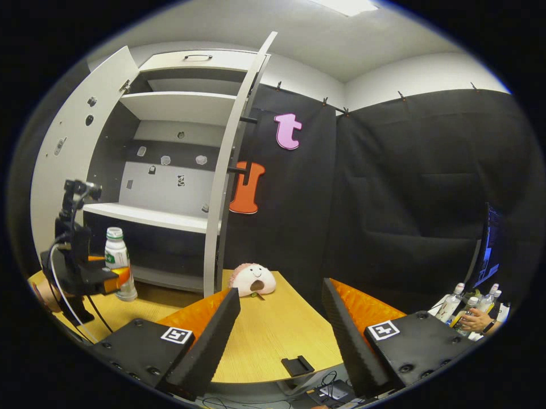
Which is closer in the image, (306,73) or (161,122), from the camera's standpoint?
(161,122)

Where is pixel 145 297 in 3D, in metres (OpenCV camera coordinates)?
(-0.474, 0.385, 0.466)

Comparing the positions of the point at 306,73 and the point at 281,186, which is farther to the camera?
the point at 306,73

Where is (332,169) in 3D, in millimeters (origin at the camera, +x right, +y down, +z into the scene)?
(392, -264, 1145)

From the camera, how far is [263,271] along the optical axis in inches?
28.53

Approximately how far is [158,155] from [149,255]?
0.48 meters

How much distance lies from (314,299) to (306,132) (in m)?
1.32

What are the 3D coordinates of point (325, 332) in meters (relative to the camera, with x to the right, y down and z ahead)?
(0.185, 0.514, 0.480)

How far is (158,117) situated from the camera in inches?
23.59

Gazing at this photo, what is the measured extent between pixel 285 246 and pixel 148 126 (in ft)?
3.40

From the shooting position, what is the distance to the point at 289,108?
1.08m

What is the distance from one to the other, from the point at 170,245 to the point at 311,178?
895 millimetres

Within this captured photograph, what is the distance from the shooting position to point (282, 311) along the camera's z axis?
615 millimetres

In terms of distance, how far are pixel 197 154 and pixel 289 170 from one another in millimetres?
544

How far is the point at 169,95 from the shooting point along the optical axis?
425mm

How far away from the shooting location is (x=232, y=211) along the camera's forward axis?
0.92 meters

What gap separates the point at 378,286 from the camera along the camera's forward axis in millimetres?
822

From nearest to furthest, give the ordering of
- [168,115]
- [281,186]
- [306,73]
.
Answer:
[168,115], [281,186], [306,73]

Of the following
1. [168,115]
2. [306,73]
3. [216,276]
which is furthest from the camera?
[306,73]

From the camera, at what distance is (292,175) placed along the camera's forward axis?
105.8 centimetres

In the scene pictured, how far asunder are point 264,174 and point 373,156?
68.7 centimetres

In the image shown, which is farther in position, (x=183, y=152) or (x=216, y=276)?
(x=183, y=152)

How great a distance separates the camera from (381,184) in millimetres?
927
